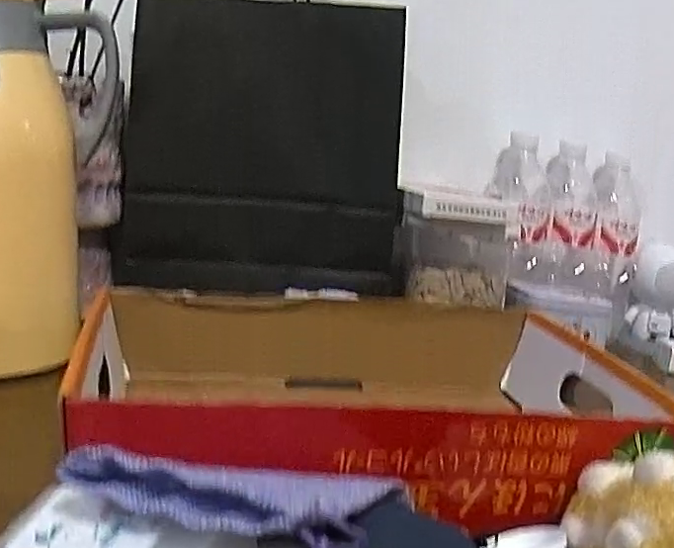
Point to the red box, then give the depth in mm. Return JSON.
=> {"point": [370, 440], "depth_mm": 318}
